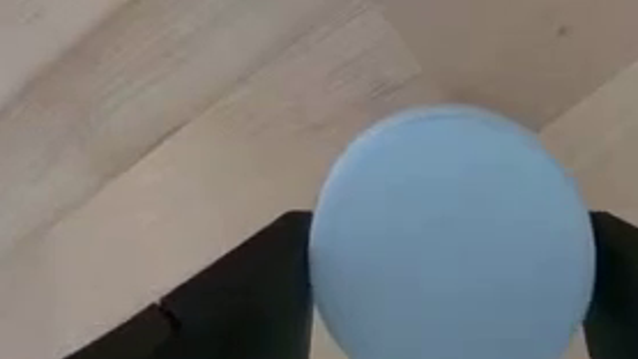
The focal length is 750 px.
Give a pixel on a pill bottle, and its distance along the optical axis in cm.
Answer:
(450, 247), 9.4 cm

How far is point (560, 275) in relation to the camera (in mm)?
92

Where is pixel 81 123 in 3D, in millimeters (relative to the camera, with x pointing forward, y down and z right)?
(167, -13, -52)

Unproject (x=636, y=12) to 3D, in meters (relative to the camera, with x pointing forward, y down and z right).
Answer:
(0.151, -0.035, 0.067)

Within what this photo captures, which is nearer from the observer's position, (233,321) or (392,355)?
(233,321)

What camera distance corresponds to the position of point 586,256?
0.092m

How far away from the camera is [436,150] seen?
9.5 centimetres

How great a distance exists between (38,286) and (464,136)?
0.374 feet

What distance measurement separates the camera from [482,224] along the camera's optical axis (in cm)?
9.4

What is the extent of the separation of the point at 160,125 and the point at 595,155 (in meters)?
0.093

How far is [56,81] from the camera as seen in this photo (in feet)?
0.548

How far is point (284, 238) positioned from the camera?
0.312 feet

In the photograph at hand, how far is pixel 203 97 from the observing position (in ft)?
0.535

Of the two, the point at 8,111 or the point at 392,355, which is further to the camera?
the point at 8,111

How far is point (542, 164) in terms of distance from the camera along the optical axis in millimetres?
93

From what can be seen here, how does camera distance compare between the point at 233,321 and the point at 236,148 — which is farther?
the point at 236,148

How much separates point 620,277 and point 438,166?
2.5 centimetres

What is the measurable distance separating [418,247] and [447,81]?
0.228 ft
